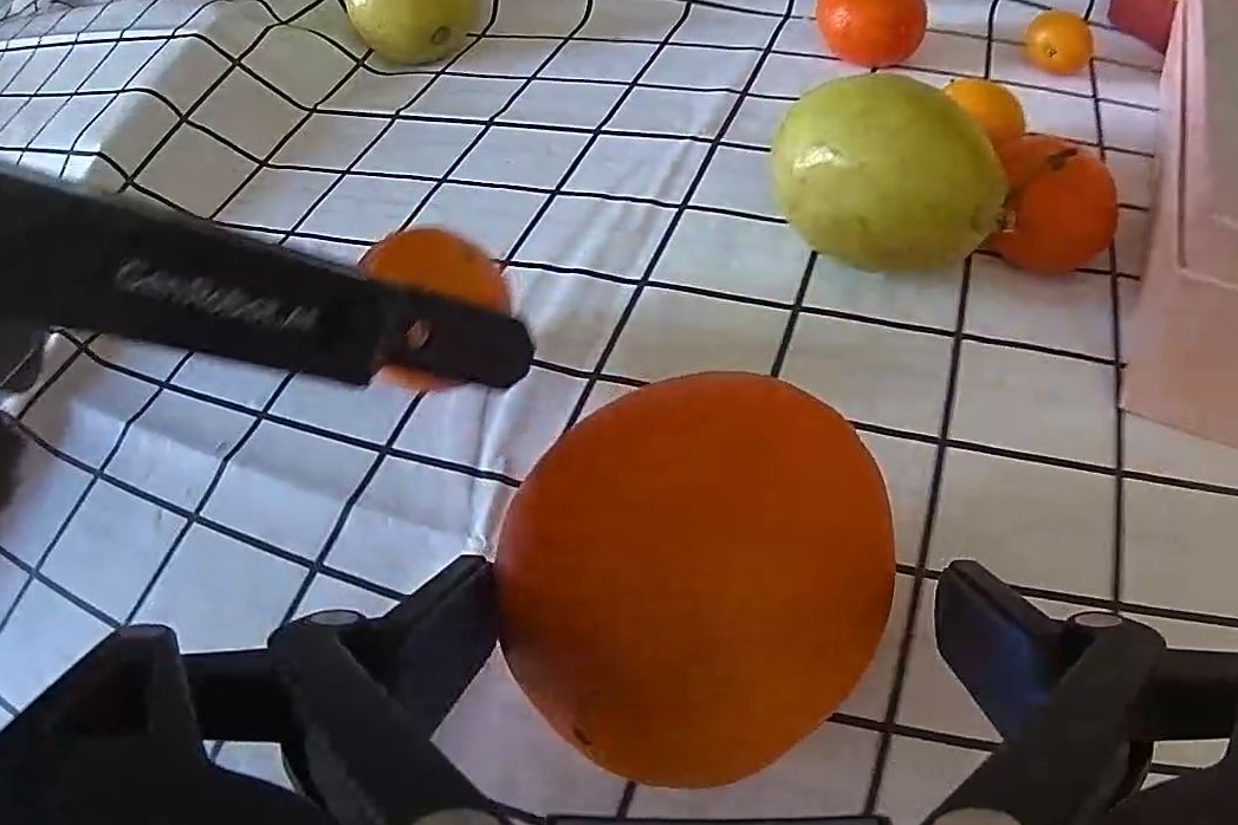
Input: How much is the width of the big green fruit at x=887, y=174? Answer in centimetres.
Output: 6.5 centimetres
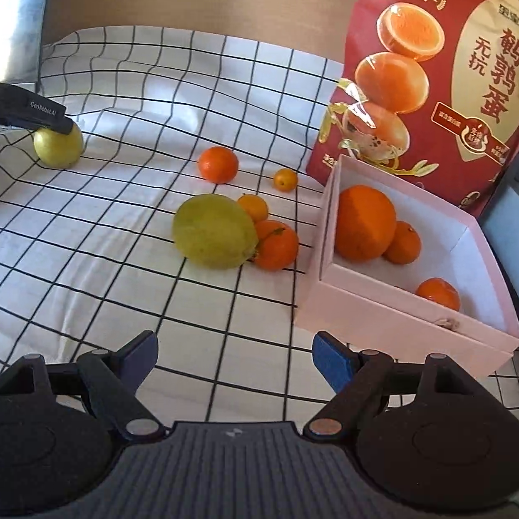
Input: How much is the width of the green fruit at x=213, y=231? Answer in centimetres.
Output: 6.7 centimetres
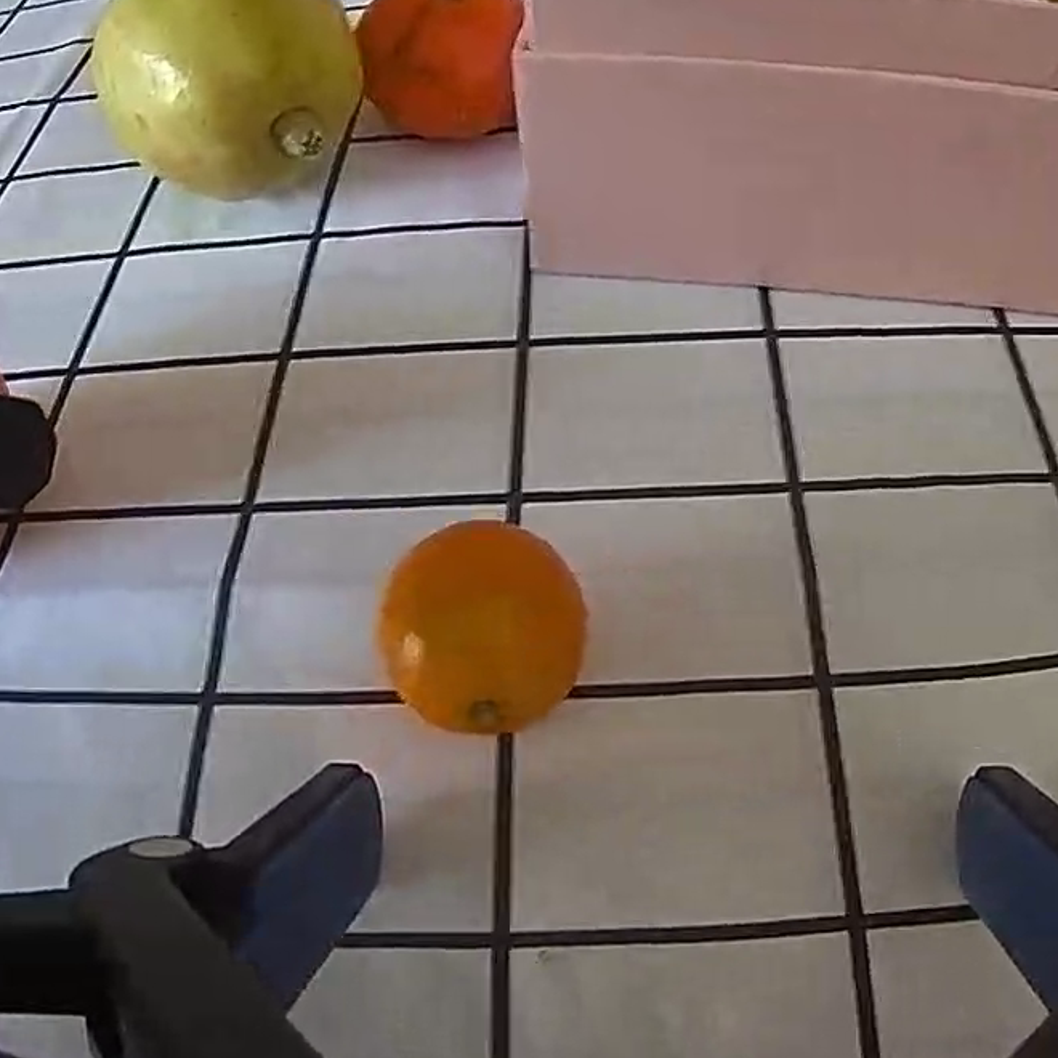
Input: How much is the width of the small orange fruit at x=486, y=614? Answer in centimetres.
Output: 2.9 centimetres
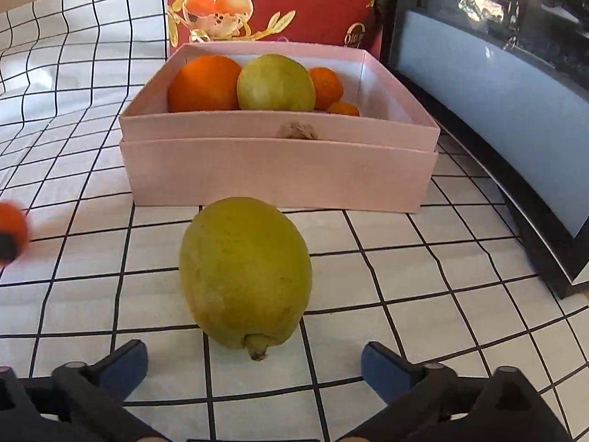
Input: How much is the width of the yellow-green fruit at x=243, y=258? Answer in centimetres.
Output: 5.5 centimetres
